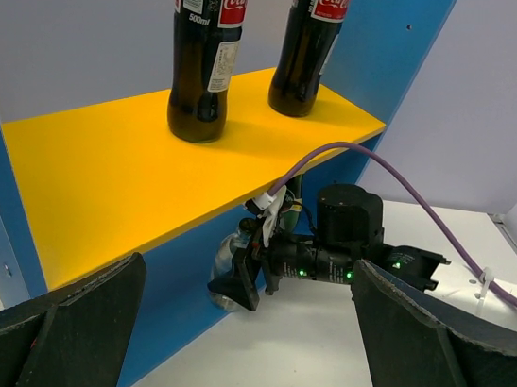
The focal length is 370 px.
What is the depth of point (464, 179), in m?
0.88
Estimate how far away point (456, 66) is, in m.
0.68
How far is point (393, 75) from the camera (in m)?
0.52
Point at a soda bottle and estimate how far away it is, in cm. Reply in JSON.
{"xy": [208, 19], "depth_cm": 31.6}
